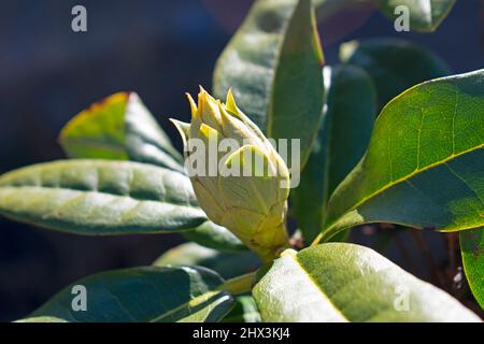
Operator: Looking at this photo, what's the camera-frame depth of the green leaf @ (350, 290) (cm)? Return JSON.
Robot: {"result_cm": 21.0}
